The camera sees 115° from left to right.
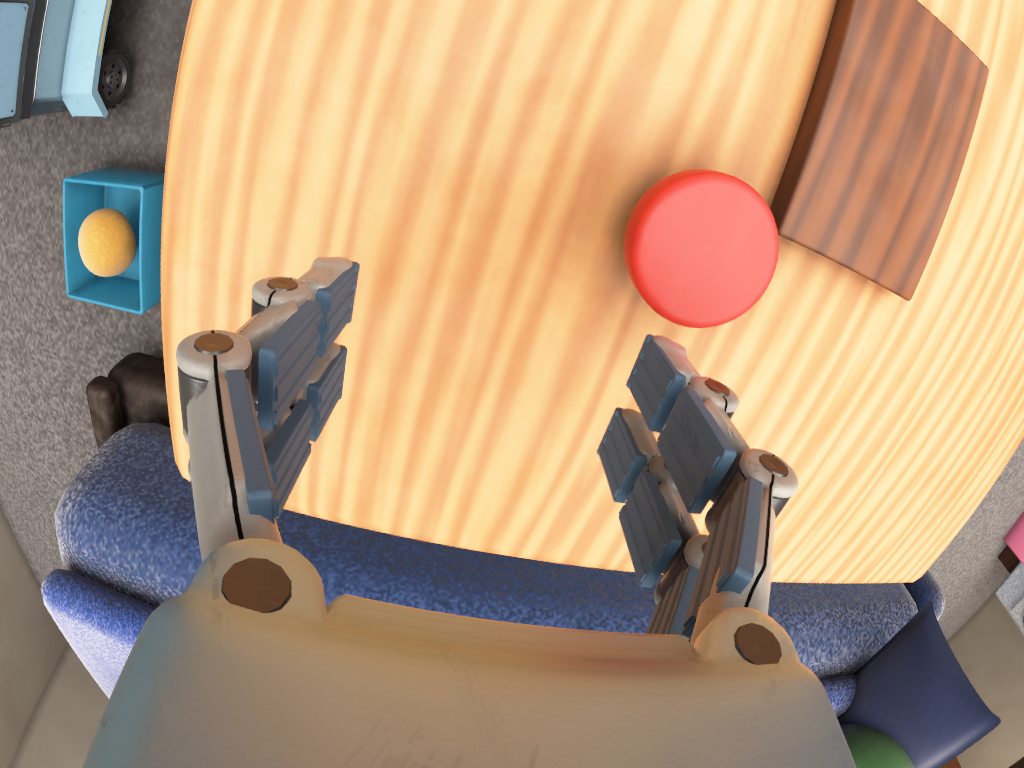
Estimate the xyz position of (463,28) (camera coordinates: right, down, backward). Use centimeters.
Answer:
(-1.7, -12.6, -14.9)

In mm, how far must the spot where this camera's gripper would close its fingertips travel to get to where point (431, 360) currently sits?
71

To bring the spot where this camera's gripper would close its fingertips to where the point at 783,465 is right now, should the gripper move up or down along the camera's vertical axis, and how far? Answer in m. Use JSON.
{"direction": "down", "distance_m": 0.018}

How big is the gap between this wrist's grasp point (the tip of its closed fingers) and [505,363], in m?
0.067

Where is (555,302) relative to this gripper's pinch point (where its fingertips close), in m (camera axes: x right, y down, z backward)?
(0.024, -0.033, -0.054)

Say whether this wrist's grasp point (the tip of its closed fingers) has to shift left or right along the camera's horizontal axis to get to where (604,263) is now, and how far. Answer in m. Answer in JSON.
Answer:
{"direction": "right", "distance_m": 0.043}

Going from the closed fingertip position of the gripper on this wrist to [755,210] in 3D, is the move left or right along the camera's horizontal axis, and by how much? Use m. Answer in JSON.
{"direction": "right", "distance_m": 0.088}

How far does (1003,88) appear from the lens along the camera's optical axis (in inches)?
5.63

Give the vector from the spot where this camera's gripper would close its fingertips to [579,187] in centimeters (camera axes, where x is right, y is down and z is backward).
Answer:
(3.2, -7.4, -3.1)

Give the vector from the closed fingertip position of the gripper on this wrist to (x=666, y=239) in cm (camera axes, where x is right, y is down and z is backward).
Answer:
(5.7, -4.7, -0.6)

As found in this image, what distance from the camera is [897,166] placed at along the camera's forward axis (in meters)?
0.158

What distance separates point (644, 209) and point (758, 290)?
5.1 centimetres

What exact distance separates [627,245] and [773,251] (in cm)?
5.3

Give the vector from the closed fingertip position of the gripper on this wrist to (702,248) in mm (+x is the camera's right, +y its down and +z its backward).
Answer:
(70, -45, -8)

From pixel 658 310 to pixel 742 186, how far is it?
0.052 m

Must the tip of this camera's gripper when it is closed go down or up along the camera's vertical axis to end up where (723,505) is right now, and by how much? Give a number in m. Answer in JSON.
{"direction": "down", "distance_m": 0.027}

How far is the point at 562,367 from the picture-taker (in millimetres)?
217

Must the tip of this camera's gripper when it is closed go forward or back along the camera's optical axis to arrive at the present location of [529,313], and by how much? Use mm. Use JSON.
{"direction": "forward", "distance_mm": 56}

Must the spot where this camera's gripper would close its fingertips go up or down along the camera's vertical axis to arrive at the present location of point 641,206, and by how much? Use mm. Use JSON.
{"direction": "up", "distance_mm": 58}

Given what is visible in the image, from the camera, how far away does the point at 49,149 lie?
0.713 metres
